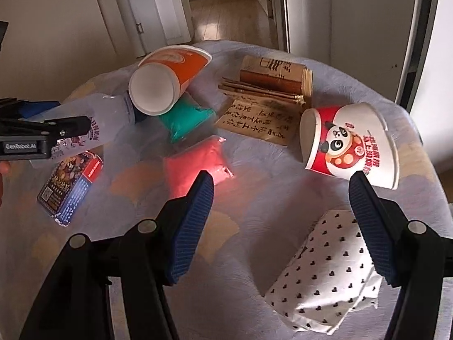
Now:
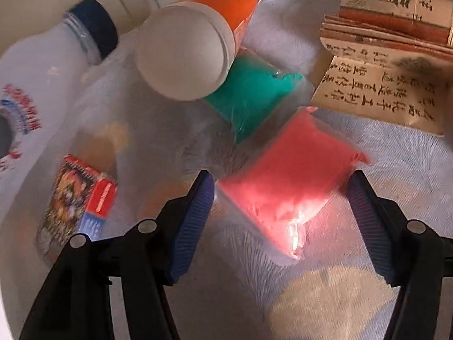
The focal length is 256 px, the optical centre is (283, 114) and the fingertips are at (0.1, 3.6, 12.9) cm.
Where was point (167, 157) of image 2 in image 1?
[134, 151]
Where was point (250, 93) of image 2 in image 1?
[182, 118]
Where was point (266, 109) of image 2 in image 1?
[189, 127]
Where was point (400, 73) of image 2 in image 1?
[270, 111]
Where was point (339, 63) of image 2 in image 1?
[237, 104]
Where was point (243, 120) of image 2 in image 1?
[175, 132]
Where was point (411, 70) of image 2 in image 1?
[275, 108]
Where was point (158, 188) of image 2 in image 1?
[126, 167]
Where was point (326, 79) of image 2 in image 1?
[227, 113]
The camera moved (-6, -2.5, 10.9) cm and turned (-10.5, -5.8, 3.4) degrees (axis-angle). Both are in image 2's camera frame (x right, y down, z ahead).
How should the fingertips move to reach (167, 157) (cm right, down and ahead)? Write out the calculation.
Same point in image 1: (134, 151)
Lens distortion: too large to triangulate
Depth: about 14.8 cm
Right of the camera: about -7.3 cm
Down from the camera: about 2.7 cm
From the fingertips = (right, down, depth) - fingertips = (-7.3, 2.7, 14.8) - (0.1, 3.6, 12.9) = (-7.4, -0.9, 1.9) cm
Would the fingertips close on that exact spot? no
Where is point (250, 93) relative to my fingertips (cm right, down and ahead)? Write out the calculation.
Same point in image 1: (182, 118)
Lens distortion: too large to triangulate
Depth: about 14.2 cm
Right of the camera = (x - centre x) * depth / focal length = (250 - 283) * 14.2 / 256 = -1.8 cm
Down from the camera = (y - centre y) * depth / focal length = (93 - 114) * 14.2 / 256 = -1.2 cm
From the fingertips = (right, down, depth) - fingertips = (-1.8, -1.2, 14.2) - (0.1, 3.6, 12.9) = (-1.9, -4.8, 1.3) cm
Would the fingertips close on that exact spot? no
